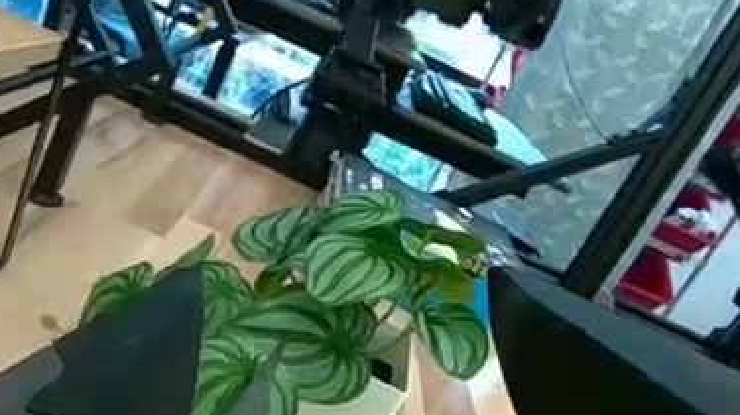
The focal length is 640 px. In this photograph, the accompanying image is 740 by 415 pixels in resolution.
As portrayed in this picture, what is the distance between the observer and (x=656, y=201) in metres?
0.77

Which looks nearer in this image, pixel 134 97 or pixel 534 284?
pixel 534 284

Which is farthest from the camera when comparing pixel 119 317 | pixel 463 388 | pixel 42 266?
pixel 463 388

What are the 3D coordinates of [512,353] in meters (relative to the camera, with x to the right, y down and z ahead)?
(0.021, 0.022, 0.100)

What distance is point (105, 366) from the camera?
0.07 m

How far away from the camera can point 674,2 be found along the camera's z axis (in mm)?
2449

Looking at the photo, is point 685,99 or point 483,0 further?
point 685,99

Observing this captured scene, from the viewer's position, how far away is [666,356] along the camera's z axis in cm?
7.6

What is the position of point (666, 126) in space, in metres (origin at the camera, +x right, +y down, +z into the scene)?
(0.319, -0.089, 0.735)

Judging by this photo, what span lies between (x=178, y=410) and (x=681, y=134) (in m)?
0.76

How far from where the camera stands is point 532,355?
0.308ft

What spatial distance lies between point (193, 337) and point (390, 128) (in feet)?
3.42

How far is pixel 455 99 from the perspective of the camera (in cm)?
123.8

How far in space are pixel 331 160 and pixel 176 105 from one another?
0.667 ft

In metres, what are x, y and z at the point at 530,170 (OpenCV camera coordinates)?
(0.175, -0.042, 0.734)

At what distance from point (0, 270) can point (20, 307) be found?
38 mm

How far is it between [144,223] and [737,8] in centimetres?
64.1

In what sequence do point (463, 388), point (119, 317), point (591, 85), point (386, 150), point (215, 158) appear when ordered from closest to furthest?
point (119, 317), point (463, 388), point (215, 158), point (386, 150), point (591, 85)

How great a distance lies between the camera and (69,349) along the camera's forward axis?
0.234ft

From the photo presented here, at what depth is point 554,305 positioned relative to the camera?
90mm

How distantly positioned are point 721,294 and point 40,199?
9.394ft

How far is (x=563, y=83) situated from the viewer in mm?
2562

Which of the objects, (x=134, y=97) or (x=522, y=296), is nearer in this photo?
(x=522, y=296)
